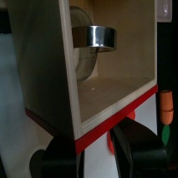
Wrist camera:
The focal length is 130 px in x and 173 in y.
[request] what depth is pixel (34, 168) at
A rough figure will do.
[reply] Roughly 14 cm from the viewpoint.
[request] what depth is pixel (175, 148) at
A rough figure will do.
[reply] Roughly 47 cm from the viewpoint.
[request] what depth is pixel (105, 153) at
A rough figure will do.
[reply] Roughly 21 cm from the viewpoint.
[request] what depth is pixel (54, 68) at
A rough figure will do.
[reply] Roughly 7 cm from the viewpoint.
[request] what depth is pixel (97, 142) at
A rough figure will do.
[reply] Roughly 20 cm from the viewpoint.
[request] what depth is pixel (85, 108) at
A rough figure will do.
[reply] Roughly 9 cm from the viewpoint.
